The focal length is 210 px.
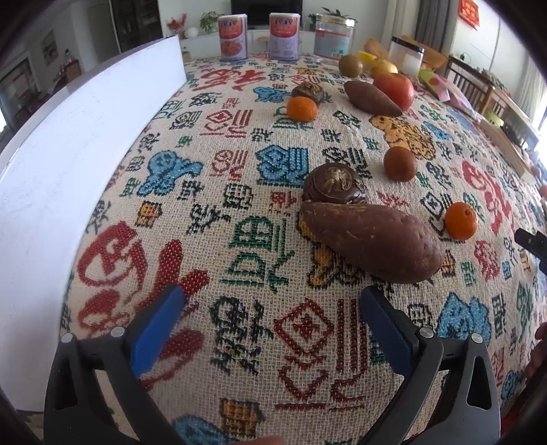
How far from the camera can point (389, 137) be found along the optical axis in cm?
19.7

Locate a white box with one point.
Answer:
[79,144]

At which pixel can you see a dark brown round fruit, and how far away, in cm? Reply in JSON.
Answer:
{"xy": [335, 185], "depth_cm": 12.5}

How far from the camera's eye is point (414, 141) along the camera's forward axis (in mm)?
196

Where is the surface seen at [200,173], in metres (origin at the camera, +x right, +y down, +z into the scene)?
(-0.058, -0.044, 0.162)

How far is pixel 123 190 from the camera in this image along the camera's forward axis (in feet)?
0.508

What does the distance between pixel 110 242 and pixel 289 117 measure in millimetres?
208

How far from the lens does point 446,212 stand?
0.430ft

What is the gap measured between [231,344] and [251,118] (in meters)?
0.211

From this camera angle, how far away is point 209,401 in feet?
0.259

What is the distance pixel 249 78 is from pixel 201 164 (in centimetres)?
22.7

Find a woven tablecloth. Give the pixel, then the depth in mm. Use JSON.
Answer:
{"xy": [259, 239], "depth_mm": 130}

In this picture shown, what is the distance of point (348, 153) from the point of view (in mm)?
175

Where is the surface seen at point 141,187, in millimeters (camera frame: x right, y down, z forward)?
(-112, -34, 156)

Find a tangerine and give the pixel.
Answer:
[460, 224]

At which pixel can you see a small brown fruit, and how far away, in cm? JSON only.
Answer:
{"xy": [399, 163], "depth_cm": 14.4}

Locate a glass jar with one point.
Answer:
(334, 39)

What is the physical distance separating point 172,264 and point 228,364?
69 mm

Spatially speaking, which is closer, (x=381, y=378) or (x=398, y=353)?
(x=398, y=353)

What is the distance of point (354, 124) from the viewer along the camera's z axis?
20.7 cm

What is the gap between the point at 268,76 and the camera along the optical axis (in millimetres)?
291

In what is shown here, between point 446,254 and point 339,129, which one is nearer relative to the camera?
point 446,254

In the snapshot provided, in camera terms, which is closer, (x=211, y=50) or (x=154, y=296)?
(x=154, y=296)
